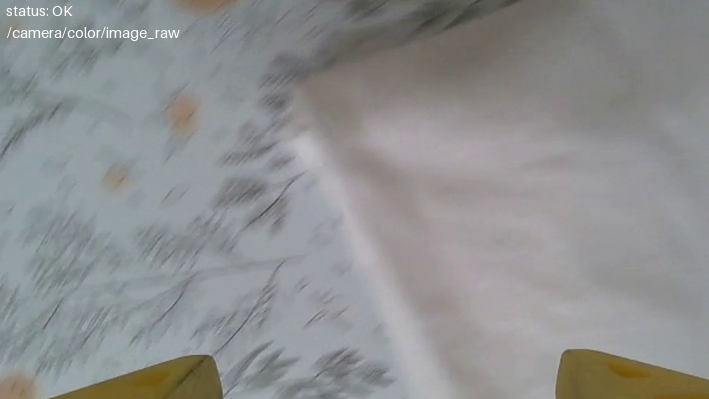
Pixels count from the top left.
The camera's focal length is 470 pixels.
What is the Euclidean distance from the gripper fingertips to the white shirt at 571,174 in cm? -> around 14.5 centimetres
